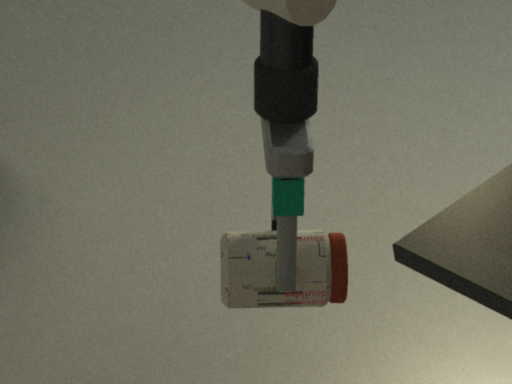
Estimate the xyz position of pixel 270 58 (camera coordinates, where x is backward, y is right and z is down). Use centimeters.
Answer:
(-120.2, 1.2, -11.2)

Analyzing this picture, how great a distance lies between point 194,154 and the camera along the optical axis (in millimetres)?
3558

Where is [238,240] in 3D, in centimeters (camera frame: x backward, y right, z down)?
(-130.1, -1.6, 4.4)

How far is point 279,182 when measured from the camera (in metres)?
1.212

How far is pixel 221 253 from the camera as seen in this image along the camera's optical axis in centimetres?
129.8

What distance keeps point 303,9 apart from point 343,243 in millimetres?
244

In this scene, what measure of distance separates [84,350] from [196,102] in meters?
0.999

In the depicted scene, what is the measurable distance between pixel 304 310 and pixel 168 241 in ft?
1.473

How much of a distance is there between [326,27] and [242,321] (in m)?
1.286

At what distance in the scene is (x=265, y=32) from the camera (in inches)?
47.04

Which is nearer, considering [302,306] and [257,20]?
[302,306]

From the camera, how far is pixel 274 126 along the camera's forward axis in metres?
1.218

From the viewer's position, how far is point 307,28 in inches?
46.89

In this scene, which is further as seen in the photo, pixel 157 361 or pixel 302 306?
pixel 157 361

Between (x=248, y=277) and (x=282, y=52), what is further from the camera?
(x=248, y=277)

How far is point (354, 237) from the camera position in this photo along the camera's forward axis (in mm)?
3132

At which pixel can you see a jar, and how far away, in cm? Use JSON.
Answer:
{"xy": [258, 270], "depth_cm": 128.8}

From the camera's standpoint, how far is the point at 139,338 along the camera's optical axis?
2977 millimetres
